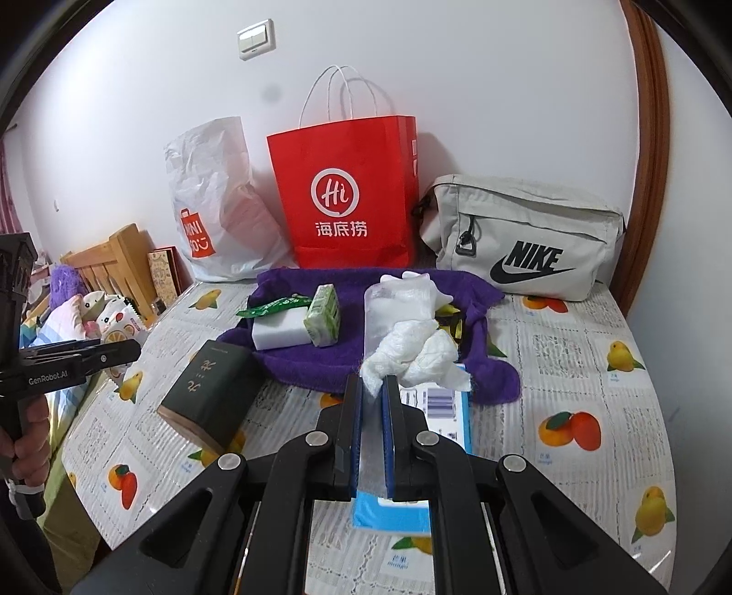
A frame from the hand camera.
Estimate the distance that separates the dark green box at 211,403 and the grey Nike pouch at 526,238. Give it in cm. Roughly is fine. 46
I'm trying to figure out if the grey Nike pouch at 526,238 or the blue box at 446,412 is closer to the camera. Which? blue box
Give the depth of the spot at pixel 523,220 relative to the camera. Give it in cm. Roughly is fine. 36
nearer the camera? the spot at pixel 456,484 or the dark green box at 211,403 spot at pixel 456,484
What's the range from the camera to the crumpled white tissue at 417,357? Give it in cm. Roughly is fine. 12
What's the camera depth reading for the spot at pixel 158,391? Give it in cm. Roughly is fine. 33
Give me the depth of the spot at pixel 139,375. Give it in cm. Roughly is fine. 35
